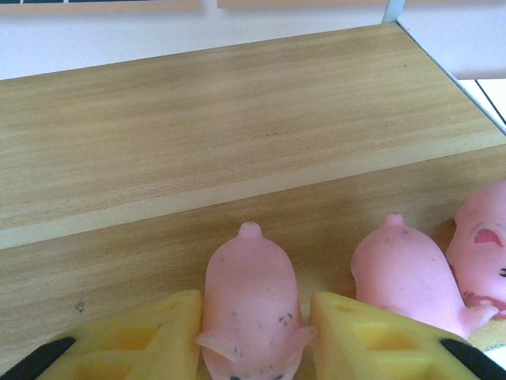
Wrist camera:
**Question:** What is the separation between the fingertips and the pink pig at (251, 289)? Tell me briefly.
**Answer:** Looks like 1.4 centimeters.

